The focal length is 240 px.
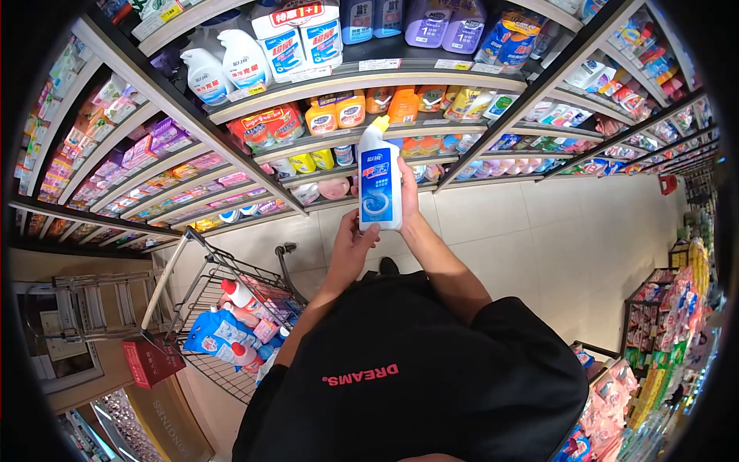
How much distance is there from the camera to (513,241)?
65.15 inches

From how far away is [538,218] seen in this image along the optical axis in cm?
156.7

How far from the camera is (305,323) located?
406 mm

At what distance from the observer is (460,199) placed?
65.42 inches

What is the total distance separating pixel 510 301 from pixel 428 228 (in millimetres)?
214

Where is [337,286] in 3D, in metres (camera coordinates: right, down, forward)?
(-0.060, 0.088, 0.410)

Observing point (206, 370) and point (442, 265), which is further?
point (206, 370)

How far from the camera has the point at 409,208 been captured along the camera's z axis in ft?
1.441

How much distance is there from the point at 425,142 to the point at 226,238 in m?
1.483

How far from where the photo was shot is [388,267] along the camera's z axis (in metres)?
1.505

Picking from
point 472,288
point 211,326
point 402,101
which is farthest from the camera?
point 211,326

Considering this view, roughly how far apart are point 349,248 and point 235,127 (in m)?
0.502

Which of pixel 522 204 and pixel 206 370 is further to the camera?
pixel 522 204

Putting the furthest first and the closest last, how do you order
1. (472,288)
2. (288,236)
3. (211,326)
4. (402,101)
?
(288,236) → (211,326) → (402,101) → (472,288)

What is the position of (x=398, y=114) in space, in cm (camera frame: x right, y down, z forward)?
(8.7, -39.1, 68.7)

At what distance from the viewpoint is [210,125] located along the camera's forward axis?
16.85 inches

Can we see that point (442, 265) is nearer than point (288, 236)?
Yes

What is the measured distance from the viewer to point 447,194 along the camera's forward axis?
1.631 m

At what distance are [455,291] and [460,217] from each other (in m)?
1.367

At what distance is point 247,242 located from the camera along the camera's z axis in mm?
1499

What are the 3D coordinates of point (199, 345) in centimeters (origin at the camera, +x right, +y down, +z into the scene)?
(-68.3, 43.3, 68.1)

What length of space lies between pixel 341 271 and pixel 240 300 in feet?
1.787

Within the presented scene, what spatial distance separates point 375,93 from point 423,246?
52.8 cm
